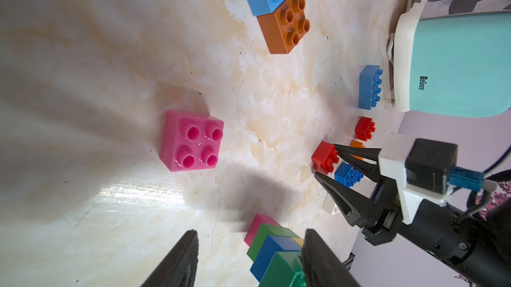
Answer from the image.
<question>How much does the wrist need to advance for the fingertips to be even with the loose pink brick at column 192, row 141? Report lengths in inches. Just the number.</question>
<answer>1.3</answer>
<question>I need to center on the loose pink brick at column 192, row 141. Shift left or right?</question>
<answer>left</answer>
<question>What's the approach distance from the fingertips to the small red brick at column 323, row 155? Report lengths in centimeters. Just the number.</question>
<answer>16.0</answer>
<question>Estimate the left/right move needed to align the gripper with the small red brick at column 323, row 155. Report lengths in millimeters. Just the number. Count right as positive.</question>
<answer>+106</answer>
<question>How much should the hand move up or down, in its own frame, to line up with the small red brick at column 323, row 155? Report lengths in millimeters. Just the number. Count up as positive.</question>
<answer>-54</answer>
